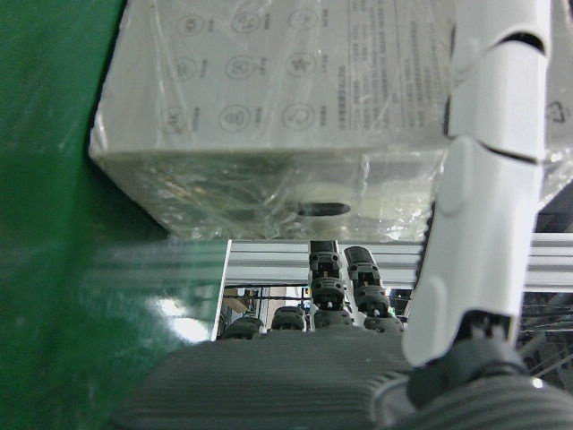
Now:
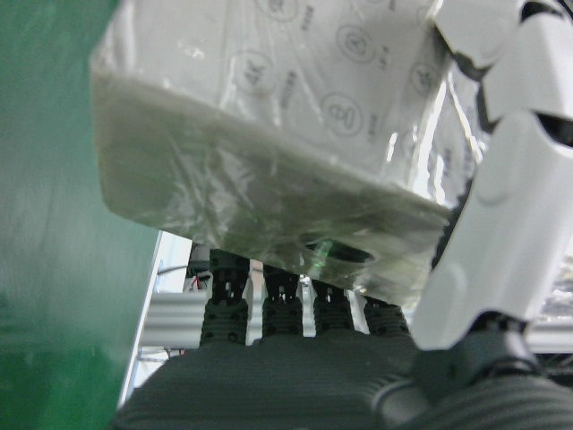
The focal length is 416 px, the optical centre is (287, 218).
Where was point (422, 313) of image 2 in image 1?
moved
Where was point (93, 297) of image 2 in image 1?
hidden
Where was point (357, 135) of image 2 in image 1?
moved
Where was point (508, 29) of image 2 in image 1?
moved
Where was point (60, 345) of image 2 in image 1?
[183, 244]
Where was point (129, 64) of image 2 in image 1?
moved
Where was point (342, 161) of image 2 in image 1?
moved
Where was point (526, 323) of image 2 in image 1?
on the gripper
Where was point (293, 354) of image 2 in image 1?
on the gripper
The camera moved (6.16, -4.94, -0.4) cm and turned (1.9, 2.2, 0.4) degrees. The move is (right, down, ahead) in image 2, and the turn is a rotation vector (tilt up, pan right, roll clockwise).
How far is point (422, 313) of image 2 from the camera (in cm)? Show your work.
In image 1: it moved, so can't triangulate
Depth by eye ≈ 7.5 cm
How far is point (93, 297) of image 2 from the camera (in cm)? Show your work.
In image 1: hidden, so can't triangulate
Depth by eye ≈ 27.3 cm
